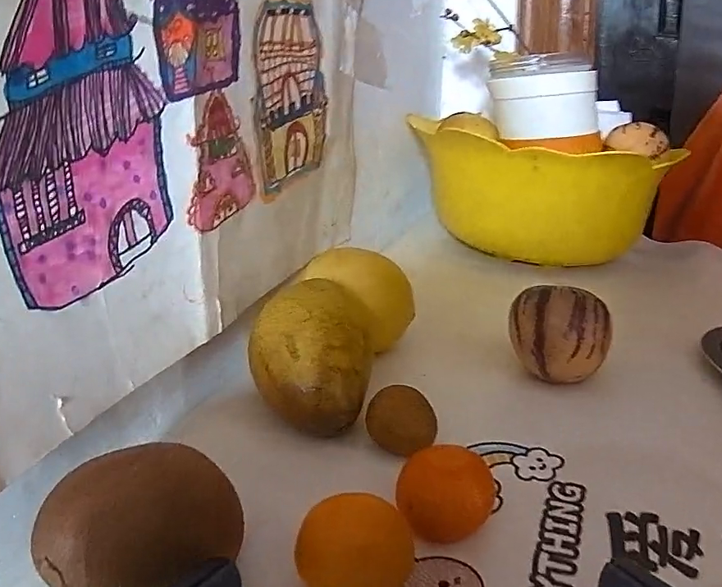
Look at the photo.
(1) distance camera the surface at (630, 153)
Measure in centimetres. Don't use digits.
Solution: thirty-five centimetres
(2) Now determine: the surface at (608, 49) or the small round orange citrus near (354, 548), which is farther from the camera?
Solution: the surface at (608, 49)
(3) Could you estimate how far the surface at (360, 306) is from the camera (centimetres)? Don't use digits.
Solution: twenty-seven centimetres
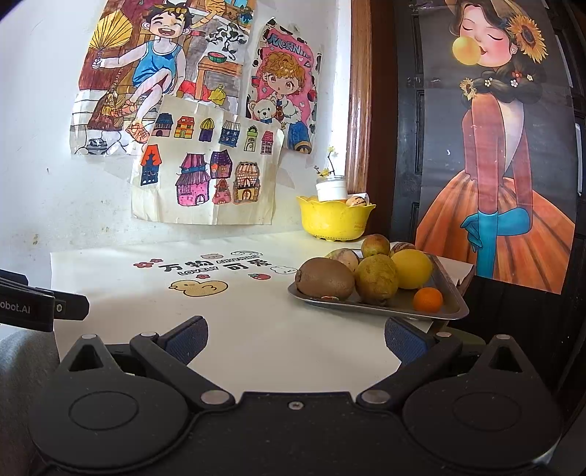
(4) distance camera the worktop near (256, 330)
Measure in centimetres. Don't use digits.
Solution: twenty-three centimetres
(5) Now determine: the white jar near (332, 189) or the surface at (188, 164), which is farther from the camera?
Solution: the white jar near (332, 189)
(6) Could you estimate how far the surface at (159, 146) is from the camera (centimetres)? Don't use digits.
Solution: forty-five centimetres
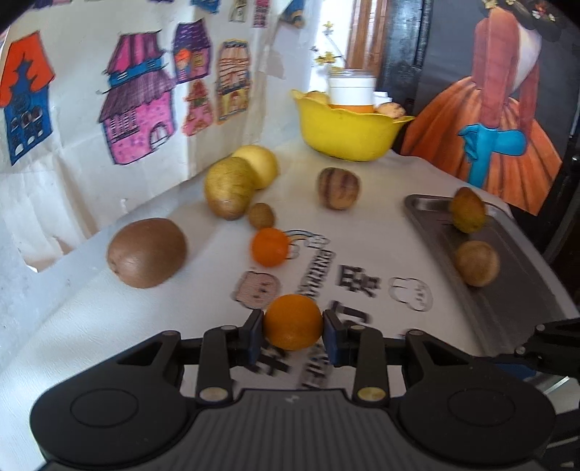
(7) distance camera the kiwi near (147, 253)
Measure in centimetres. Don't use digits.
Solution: sixteen centimetres
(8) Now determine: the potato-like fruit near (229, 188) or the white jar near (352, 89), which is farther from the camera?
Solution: the white jar
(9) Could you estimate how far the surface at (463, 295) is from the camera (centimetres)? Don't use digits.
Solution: twenty centimetres
